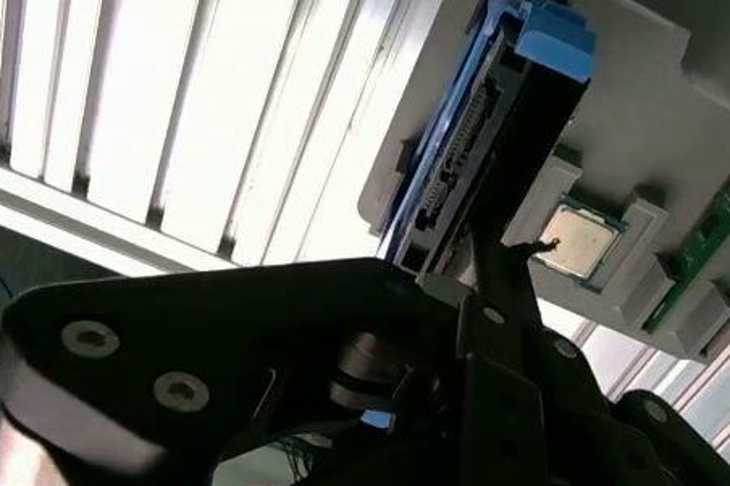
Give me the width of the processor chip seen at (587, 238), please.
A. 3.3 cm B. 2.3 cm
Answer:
A. 3.3 cm
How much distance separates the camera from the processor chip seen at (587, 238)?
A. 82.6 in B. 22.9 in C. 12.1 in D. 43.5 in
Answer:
C. 12.1 in
